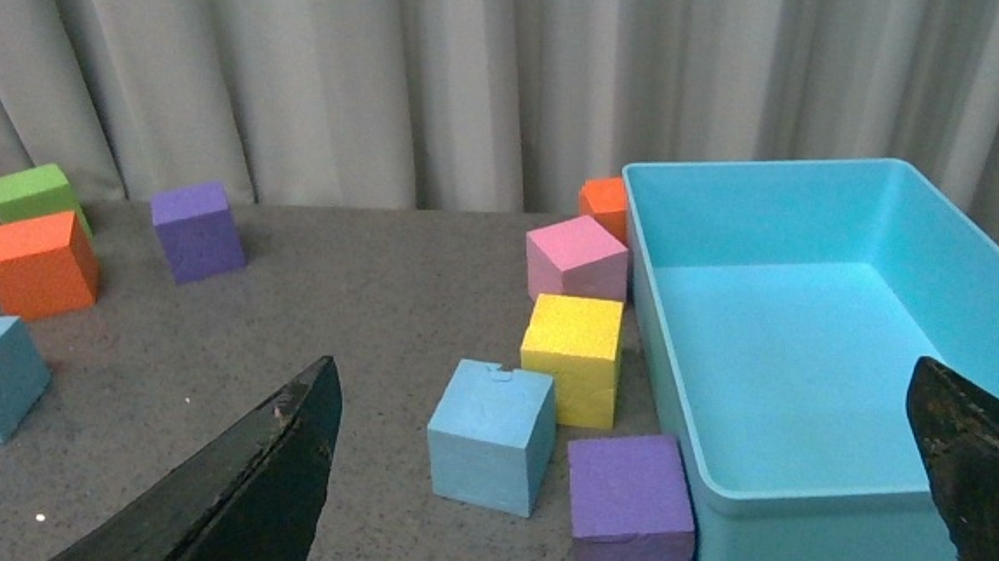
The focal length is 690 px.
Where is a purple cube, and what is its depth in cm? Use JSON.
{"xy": [631, 506], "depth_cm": 33.9}
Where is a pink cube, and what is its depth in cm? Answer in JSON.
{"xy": [574, 256], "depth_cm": 52.3}
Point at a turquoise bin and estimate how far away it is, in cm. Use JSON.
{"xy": [798, 285], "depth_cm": 59.4}
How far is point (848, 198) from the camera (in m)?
0.594
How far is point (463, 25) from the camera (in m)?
0.621
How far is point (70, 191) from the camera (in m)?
0.643
